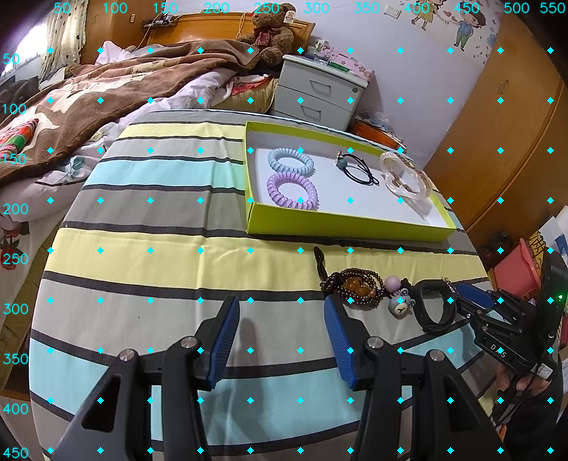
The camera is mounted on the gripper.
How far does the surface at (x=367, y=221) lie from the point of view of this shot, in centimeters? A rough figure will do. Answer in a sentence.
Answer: The surface at (x=367, y=221) sits about 18 cm away.
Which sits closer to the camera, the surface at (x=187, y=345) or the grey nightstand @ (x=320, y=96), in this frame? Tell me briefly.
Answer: The surface at (x=187, y=345), it seems.
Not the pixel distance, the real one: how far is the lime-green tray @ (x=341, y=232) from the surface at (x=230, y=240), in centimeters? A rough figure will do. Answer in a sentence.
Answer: They're about 10 cm apart.
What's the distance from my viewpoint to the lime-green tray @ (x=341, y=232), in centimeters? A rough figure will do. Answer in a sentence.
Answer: It's roughly 19 cm from the lens.
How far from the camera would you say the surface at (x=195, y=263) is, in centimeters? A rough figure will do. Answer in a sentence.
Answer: I'd estimate 15 cm.
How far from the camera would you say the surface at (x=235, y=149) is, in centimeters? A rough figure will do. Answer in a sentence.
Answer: That's 24 cm.
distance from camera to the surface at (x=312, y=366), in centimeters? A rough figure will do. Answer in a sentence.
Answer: It's 13 cm away.
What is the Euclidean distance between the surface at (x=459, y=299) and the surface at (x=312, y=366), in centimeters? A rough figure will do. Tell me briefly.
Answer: Approximately 18 cm.
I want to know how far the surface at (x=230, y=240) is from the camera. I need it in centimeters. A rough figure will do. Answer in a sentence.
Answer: It's 17 cm away.
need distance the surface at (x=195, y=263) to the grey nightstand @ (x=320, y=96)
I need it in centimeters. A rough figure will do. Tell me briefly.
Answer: About 99 cm, straight-line.
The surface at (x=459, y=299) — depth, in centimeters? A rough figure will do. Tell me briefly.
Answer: Around 17 cm.
